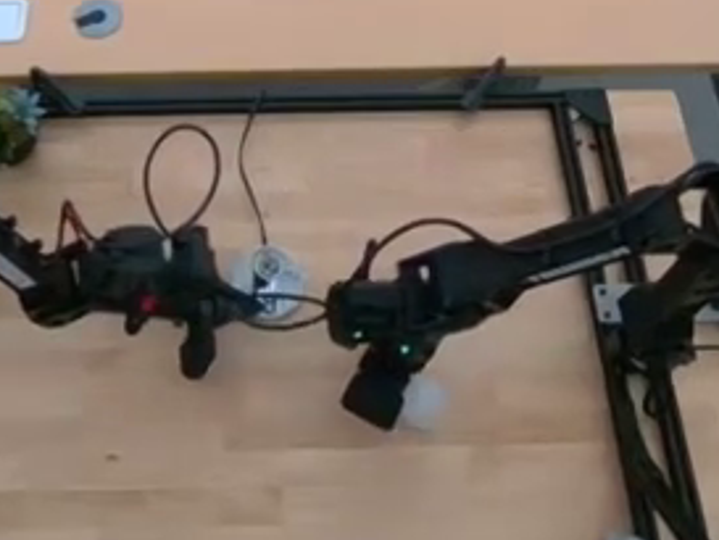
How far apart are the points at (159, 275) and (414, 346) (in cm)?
29.9
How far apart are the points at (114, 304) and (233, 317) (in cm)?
14.7
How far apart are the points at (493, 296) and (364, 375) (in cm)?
19.9
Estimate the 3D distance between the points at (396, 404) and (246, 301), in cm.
22.6
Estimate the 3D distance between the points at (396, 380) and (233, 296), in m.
0.219
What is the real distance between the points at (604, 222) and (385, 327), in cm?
22.9
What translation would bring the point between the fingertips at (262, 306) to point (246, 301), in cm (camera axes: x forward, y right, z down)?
-0.7, -1.9, -0.7
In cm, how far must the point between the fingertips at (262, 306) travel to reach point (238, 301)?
3.0
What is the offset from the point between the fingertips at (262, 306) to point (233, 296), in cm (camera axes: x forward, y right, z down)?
-1.3, -3.5, -1.4
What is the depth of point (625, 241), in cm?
69.1
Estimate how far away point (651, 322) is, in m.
0.893
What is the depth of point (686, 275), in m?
0.803
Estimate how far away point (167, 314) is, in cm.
97.1
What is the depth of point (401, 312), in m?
0.820
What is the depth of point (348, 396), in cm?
89.3
